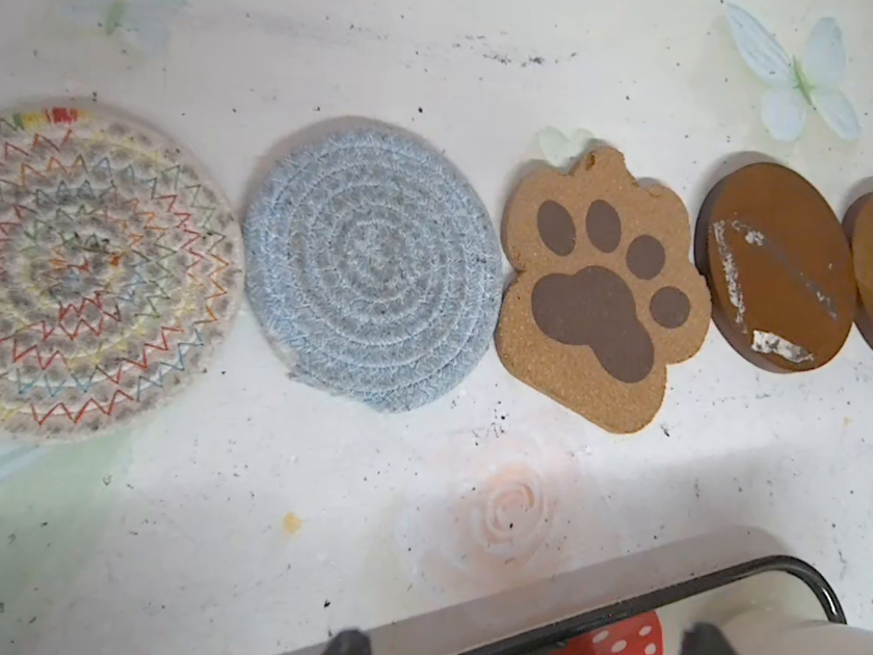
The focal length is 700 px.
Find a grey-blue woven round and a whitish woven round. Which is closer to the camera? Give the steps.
Grey-blue woven round: at (371, 266), depth ≈ 27.8 cm
Whitish woven round: at (49, 271), depth ≈ 22.8 cm
Depths: 22.8 < 27.8
Answer: whitish woven round
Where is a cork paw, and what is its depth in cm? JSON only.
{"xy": [600, 294], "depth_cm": 32.5}
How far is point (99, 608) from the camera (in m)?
0.22
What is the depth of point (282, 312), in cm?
25.9
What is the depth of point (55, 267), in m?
0.23
